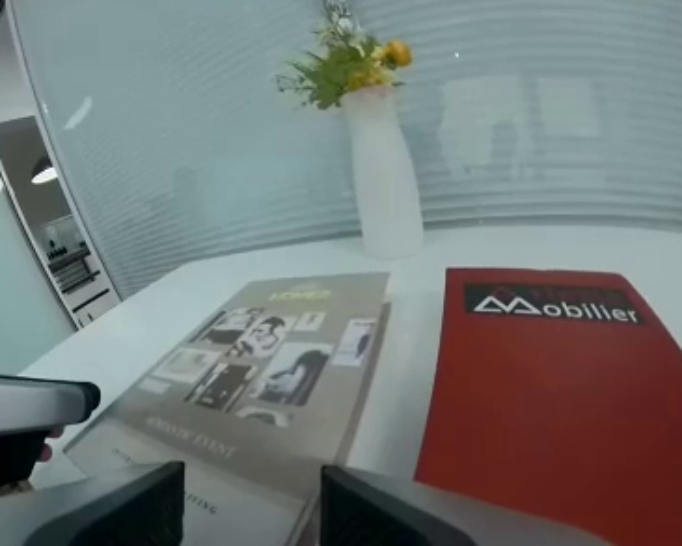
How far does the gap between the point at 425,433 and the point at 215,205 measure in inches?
27.74

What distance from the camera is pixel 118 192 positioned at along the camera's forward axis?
743mm

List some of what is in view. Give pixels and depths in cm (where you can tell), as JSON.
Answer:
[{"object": "grey book", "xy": [248, 354], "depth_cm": 15.2}, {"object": "red book", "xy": [582, 403]}]

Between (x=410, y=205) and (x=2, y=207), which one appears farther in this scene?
(x=2, y=207)

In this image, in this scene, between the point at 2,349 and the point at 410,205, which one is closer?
the point at 410,205

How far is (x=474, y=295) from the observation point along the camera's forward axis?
0.228m

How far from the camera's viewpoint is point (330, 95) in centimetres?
38.7

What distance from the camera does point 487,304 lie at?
21.3 centimetres

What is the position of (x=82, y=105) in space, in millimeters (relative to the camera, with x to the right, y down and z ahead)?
(-791, -625, 639)

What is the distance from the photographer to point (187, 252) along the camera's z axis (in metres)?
0.760

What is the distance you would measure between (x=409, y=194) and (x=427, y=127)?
18.8 centimetres

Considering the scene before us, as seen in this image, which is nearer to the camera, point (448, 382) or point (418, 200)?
point (448, 382)

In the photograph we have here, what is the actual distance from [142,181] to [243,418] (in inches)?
34.09

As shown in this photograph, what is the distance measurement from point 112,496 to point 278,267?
0.482 metres

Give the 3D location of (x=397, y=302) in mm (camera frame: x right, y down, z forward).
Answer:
(64, 32, 326)

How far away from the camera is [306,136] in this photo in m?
0.567

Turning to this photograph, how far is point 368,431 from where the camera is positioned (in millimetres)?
172

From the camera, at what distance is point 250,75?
53.6cm
